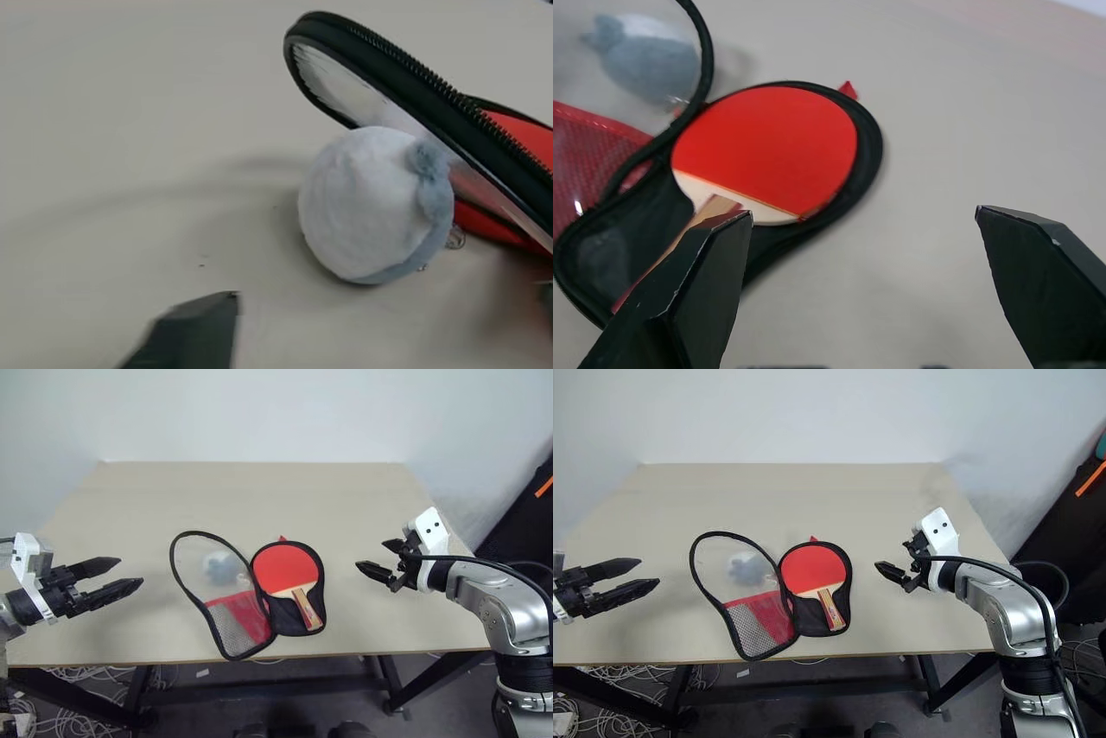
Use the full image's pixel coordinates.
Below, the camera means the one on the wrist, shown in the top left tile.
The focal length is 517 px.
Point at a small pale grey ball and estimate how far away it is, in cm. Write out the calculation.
Position in the image: (375, 202)
Opposite edges: (375, 125), (375, 284)
Apparent size = 284 - 125 = 159 px
Physical size: about 6.5 cm
Distance = focal length * physical size / apparent size = 517 * 6.5 / 159 = 21.1 cm
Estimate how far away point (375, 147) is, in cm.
19.6
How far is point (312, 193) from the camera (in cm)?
21.2
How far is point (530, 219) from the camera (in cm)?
14.0
